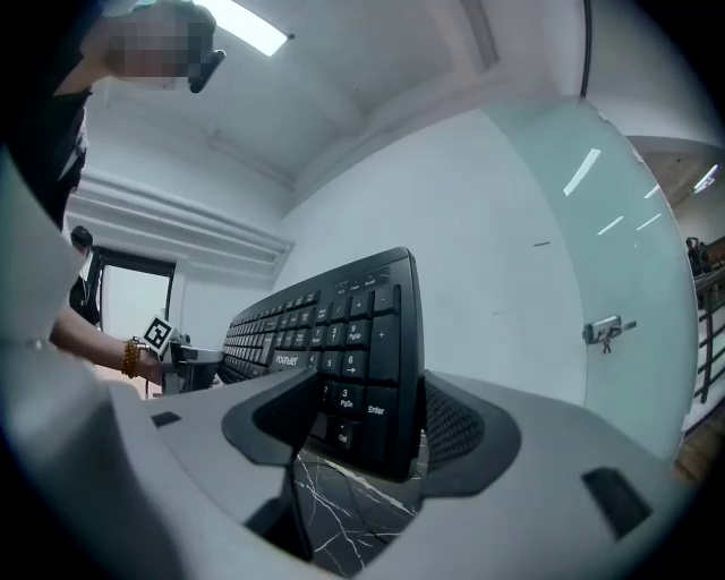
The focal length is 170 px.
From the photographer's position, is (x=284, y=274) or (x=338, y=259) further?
(x=284, y=274)

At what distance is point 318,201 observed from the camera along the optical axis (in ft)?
5.256

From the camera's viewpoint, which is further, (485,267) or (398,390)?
(485,267)

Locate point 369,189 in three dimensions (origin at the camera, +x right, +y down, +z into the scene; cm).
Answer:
(2.5, -76.2, 121.9)

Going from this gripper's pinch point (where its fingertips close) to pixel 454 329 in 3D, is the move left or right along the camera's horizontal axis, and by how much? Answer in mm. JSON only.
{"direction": "right", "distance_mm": 434}

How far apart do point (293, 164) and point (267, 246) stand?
1.401m

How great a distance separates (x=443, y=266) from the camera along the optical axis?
84.3 cm

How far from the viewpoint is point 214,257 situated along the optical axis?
55.16 inches

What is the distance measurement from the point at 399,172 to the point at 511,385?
142.5 cm

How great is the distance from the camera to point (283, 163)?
78.98 inches

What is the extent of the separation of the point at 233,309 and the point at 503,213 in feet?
7.584

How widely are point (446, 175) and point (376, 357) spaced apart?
117.6cm

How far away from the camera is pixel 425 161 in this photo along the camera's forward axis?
0.975 m

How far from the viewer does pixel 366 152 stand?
153.7cm

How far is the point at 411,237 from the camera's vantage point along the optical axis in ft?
3.181

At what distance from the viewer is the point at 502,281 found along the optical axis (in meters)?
0.669

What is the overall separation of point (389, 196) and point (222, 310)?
184.4 cm

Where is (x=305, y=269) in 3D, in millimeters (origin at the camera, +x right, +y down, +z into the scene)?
(-571, -179, 1541)

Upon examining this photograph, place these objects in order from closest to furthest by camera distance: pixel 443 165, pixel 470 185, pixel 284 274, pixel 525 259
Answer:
pixel 525 259 < pixel 470 185 < pixel 443 165 < pixel 284 274

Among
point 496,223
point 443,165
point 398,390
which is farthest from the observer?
point 443,165

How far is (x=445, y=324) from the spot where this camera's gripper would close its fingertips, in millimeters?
807

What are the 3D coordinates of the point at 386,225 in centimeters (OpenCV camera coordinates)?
(13.3, -40.8, 108.3)

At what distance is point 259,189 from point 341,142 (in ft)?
4.054

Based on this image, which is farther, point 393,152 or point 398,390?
point 393,152

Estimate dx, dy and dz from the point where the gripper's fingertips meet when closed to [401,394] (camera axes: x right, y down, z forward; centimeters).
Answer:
(2.7, 0.8, -1.9)

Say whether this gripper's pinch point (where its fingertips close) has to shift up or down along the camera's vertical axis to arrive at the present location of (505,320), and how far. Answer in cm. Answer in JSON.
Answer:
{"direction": "down", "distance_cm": 9.0}

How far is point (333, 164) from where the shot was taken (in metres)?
1.807
